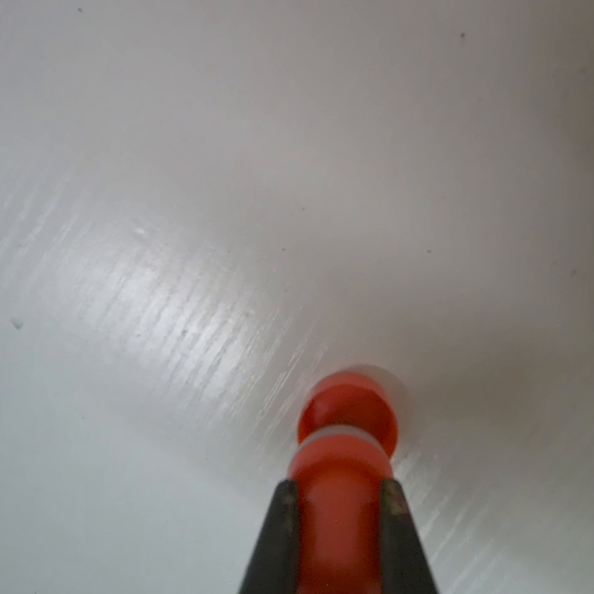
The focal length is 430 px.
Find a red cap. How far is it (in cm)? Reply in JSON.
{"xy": [348, 406], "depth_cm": 11.2}
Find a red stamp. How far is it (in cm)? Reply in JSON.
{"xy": [338, 555], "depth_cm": 7.3}
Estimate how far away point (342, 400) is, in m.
0.112
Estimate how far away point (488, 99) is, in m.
0.107
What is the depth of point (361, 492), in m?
0.083
